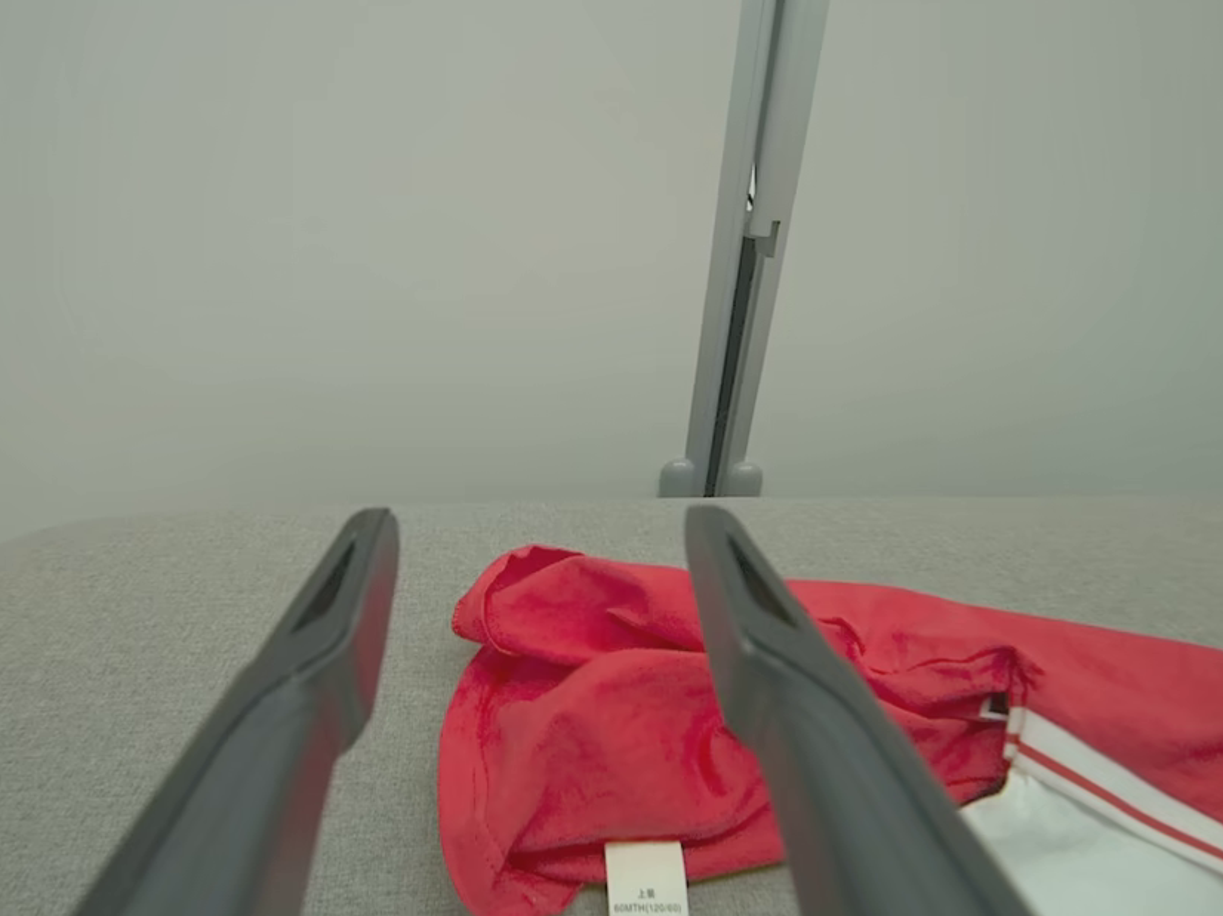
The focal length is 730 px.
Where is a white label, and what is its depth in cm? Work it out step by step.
Pixel: (647, 890)
Edge pixels: (607, 897), (686, 893)
Apparent size = √((686 − 607)² + (897 − 893)²) = 79 px
True size ≈ 2.5 cm
Distance from the camera = focal length × true size / apparent size = 730 × 2.5 / 79 = 23.1 cm
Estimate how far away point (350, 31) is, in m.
0.616
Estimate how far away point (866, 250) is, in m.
0.724
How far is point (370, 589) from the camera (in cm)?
8.6
